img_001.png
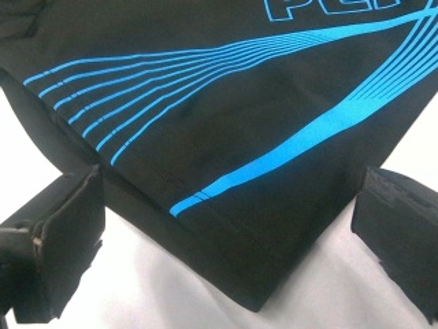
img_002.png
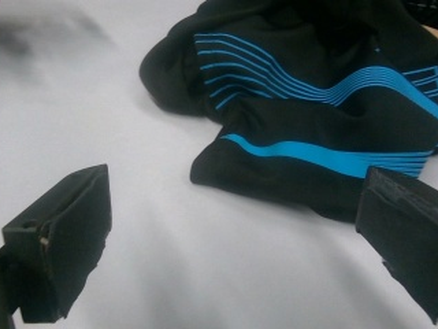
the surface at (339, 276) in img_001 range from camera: 4.3 inches
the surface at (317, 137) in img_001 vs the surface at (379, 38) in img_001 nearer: the surface at (317, 137) in img_001
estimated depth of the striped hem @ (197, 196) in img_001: 4.2 inches
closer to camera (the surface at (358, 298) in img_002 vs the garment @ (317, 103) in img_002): the surface at (358, 298) in img_002
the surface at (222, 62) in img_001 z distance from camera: 6.3 inches
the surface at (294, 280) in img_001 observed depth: 4.1 inches
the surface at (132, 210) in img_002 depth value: 6.8 inches
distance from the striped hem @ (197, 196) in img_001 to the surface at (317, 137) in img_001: 2.1 inches
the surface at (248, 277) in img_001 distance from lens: 3.6 inches
